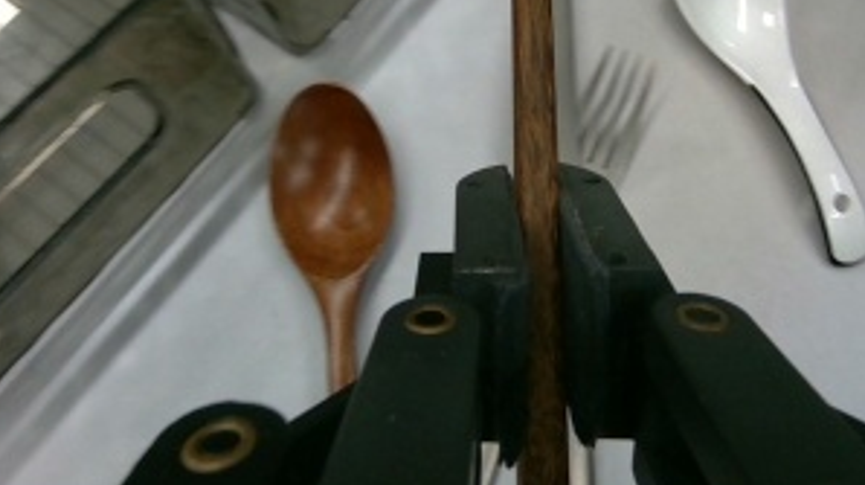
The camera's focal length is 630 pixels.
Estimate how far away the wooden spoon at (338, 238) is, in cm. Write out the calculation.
Real size ≈ 3.3 cm
Edge pixels: (283, 238), (384, 238)
Size in pixels = 384 − 283 = 101 px
Distance = focal length × real size ÷ size in pixels = 630 × 3.3 ÷ 101 = 20.6 cm
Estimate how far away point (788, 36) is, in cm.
23.7
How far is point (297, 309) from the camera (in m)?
0.205
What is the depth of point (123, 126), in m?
0.223
